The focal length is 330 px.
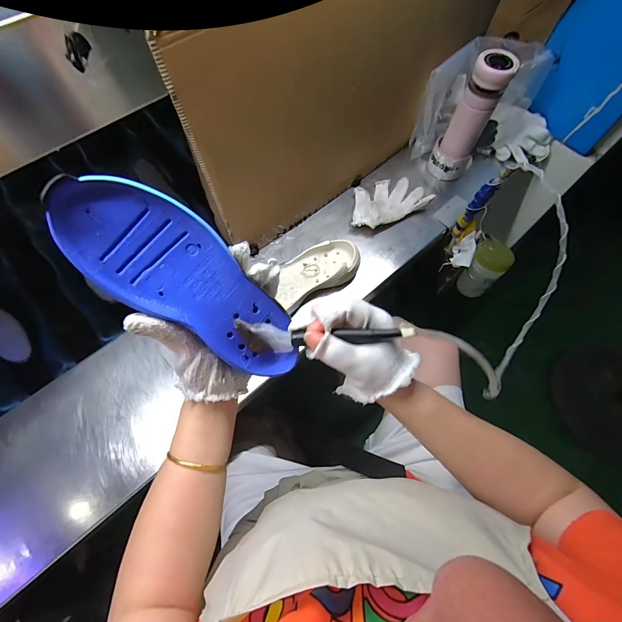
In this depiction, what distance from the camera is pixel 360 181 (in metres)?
0.741

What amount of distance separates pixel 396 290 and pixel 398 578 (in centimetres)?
115.2

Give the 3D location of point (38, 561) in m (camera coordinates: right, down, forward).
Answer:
(-0.390, 0.359, 0.468)

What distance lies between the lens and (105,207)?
0.248 m

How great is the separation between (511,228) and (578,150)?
29.0cm

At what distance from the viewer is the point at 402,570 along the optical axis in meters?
0.195

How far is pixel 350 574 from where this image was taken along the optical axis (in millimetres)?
191

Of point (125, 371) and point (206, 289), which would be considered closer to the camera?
point (206, 289)

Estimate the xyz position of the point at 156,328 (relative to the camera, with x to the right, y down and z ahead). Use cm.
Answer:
(-12.7, 1.5, 26.9)

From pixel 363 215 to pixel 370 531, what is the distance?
0.559 meters

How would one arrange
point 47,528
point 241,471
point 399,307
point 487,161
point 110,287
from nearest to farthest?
point 110,287 → point 47,528 → point 241,471 → point 487,161 → point 399,307

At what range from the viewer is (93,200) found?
24.1 centimetres

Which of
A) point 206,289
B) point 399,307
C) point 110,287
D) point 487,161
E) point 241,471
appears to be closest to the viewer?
point 110,287

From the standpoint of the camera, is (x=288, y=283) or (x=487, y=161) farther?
(x=487, y=161)

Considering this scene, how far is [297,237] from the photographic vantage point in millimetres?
683

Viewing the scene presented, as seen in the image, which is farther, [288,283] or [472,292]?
[472,292]

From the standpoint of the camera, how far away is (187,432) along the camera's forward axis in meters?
0.321

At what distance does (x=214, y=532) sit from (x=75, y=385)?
1.304 ft

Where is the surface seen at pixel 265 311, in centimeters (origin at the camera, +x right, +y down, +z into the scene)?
(-4.5, 0.0, 32.3)

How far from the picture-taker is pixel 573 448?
4.725 feet

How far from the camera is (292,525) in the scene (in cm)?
23.5

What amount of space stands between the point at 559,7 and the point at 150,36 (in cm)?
75.2

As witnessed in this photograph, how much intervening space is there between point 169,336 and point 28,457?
0.438 meters
